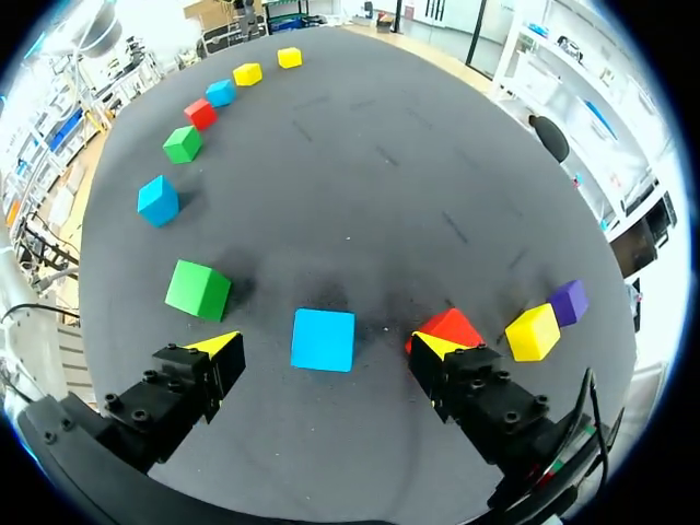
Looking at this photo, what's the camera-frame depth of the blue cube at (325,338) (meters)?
0.105

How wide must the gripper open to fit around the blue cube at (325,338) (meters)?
0.030

